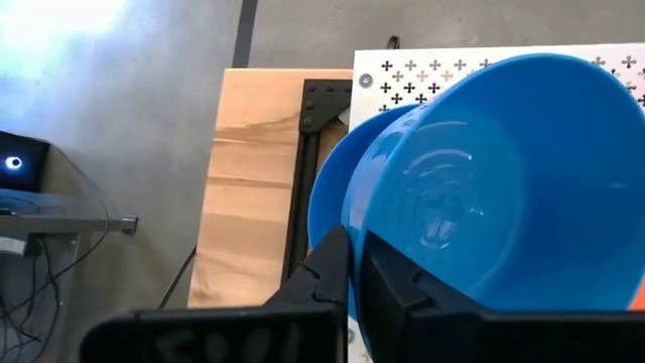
**Question:** Which object, the top blue bowl at <504, 182> or the surface at <370, 84>, has more distance to the camera?
**Answer:** Of the top blue bowl at <504, 182> and the surface at <370, 84>, the more distant from the viewpoint is the surface at <370, 84>.

**Question:** The surface at <459, 255> is how far from the camera in cm?
**Answer:** The distance from the camera to the surface at <459, 255> comes out to 15.0 centimeters.

**Question:** The surface at <140, 66> is less than 300 centimeters from camera, true?
**Answer:** Yes.

